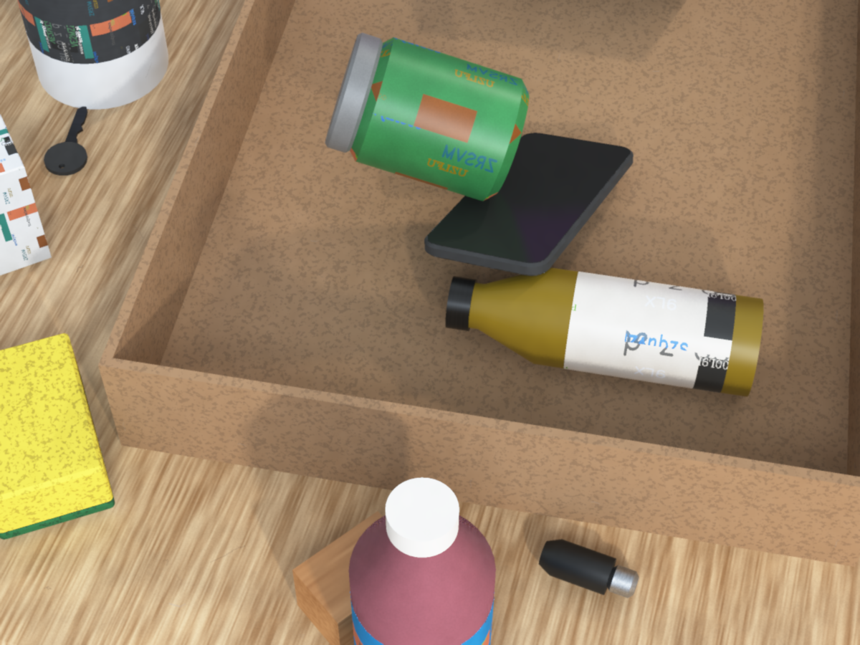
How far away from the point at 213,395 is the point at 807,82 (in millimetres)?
476

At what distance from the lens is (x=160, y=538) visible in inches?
31.34

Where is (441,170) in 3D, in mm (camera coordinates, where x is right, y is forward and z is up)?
(7, 855, 86)

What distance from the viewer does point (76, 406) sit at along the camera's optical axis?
0.800 metres

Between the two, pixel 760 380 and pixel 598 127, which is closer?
pixel 760 380

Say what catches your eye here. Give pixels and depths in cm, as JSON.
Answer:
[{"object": "jar", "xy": [428, 116], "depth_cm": 83.8}, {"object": "phone", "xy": [532, 206], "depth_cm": 88.3}]

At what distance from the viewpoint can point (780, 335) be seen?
87.7 cm

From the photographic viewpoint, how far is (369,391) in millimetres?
851

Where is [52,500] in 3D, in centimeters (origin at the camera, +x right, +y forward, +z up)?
(-19.6, 78.2, -9.3)

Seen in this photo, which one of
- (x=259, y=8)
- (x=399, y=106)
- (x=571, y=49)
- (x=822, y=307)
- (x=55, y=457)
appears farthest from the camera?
(x=571, y=49)

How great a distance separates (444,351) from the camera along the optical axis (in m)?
0.869

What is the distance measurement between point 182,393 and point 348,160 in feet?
0.797

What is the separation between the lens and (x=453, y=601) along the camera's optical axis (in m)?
0.631

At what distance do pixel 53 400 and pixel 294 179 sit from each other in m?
0.230

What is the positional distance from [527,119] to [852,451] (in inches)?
12.31

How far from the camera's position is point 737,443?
0.830m

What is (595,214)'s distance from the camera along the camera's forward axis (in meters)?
0.934

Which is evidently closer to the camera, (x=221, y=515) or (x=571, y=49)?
(x=221, y=515)
